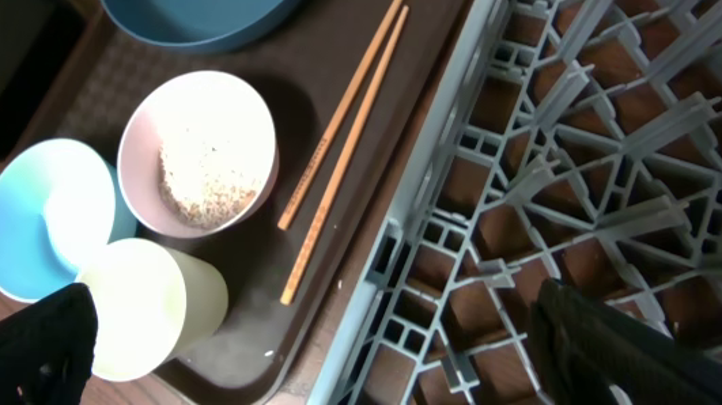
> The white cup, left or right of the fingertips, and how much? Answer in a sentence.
That's 0.085 metres to the left.
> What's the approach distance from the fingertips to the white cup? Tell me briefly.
Close to 0.115 metres.
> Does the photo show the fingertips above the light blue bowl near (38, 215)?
No.
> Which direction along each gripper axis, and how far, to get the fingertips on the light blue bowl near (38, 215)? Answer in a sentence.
Move the gripper 0.226 metres to the left, 0.126 metres down and 0.242 metres forward.
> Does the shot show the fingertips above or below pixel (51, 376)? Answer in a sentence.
In the shot, the fingertips are above pixel (51, 376).
